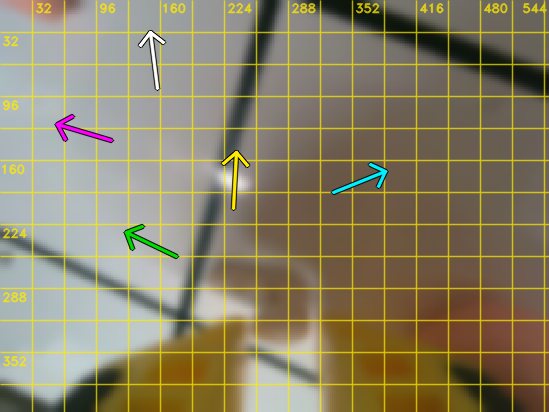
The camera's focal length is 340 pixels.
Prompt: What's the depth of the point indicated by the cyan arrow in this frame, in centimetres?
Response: 7.6

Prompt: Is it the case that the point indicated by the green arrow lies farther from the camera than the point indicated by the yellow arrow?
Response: yes

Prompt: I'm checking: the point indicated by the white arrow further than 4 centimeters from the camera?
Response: yes

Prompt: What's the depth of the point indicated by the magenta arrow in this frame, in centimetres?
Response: 9.3

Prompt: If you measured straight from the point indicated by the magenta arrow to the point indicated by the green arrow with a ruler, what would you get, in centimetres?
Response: 3.5

